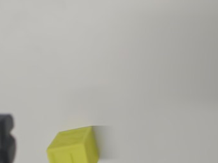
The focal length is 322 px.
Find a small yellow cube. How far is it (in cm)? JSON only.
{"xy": [73, 155], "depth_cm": 45.0}
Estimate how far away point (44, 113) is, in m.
0.492
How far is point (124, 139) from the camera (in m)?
0.496
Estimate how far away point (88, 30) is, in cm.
46.9
